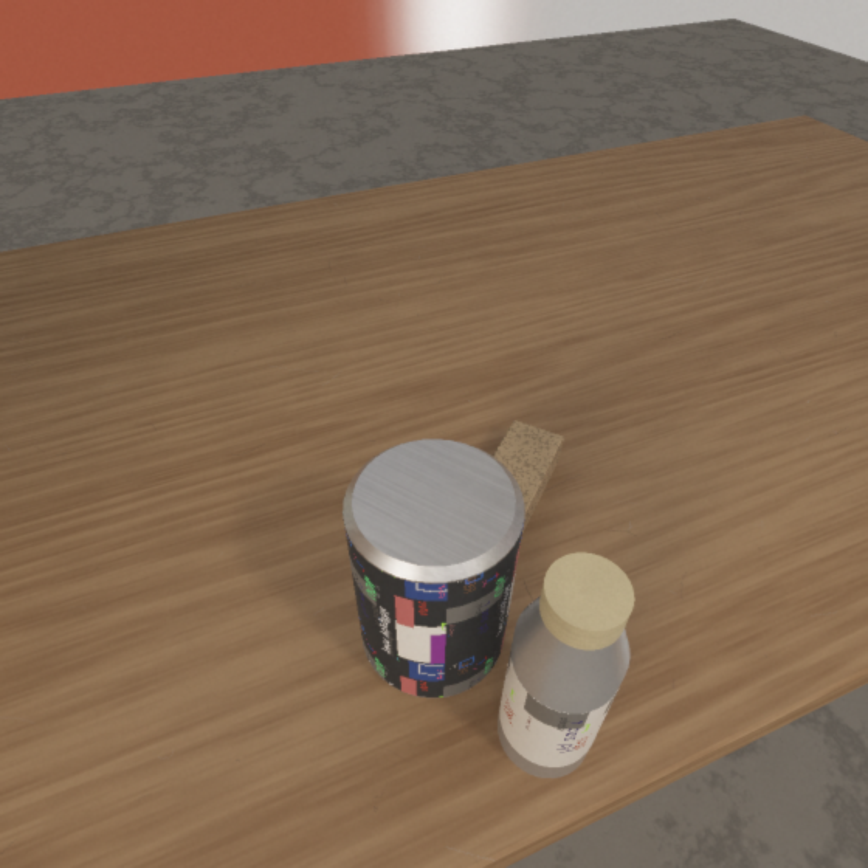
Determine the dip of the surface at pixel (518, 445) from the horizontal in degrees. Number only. 0
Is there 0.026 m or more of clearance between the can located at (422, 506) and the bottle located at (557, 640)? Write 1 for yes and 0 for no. 0
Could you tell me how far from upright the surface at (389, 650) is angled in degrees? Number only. 0
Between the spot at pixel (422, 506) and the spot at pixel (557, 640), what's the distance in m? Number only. 0.072
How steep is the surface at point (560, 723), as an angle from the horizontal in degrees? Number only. 90
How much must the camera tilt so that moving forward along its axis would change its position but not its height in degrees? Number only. 45
